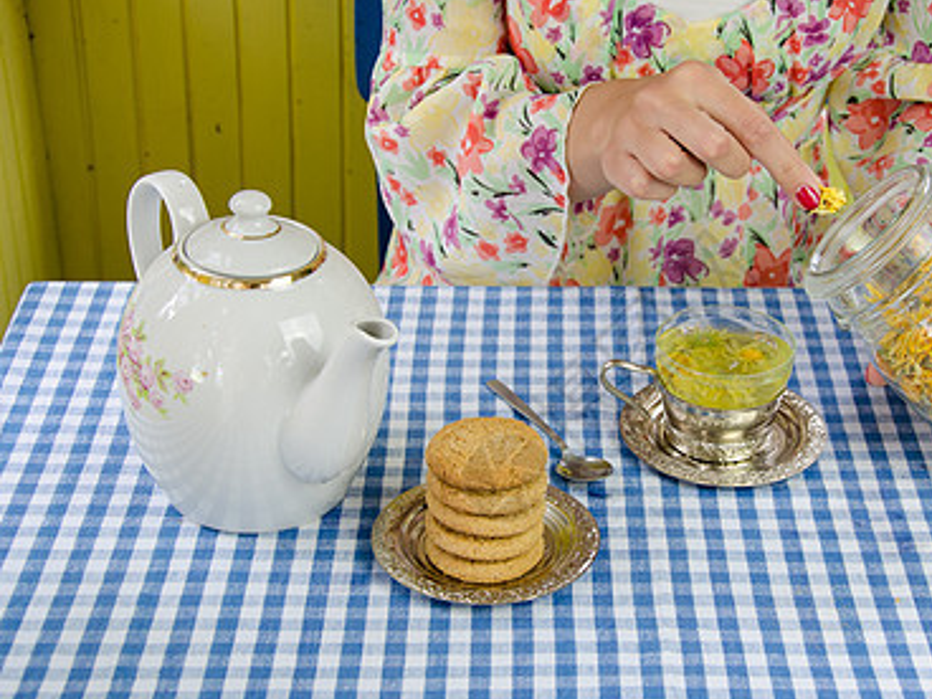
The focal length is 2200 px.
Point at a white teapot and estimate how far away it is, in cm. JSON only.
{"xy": [246, 360], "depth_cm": 120.9}
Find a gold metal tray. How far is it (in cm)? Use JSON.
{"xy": [530, 586], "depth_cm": 124.6}
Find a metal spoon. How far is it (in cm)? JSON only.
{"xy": [568, 459], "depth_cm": 137.0}
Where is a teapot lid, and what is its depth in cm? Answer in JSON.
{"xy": [251, 246], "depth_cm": 122.9}
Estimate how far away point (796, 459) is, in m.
1.383
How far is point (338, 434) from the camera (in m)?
1.244
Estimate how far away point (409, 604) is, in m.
1.241
